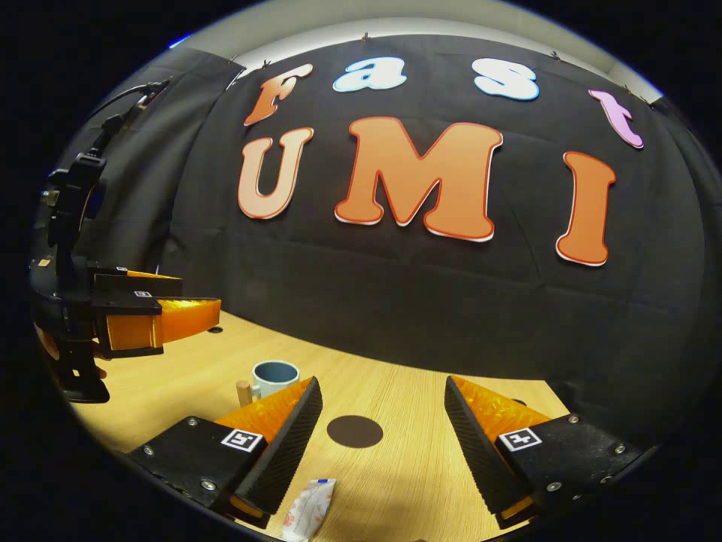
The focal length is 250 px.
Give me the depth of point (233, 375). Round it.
about 40 cm

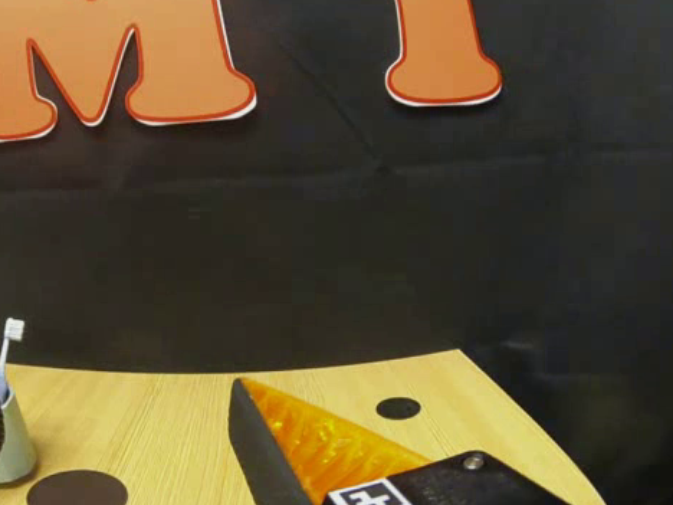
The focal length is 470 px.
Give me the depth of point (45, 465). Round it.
about 33 cm

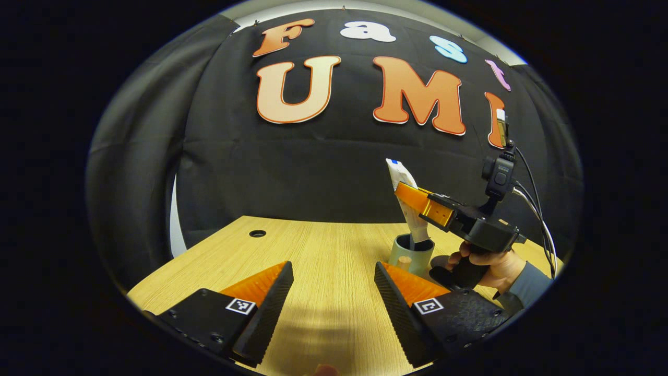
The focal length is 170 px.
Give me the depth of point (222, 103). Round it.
about 48 cm

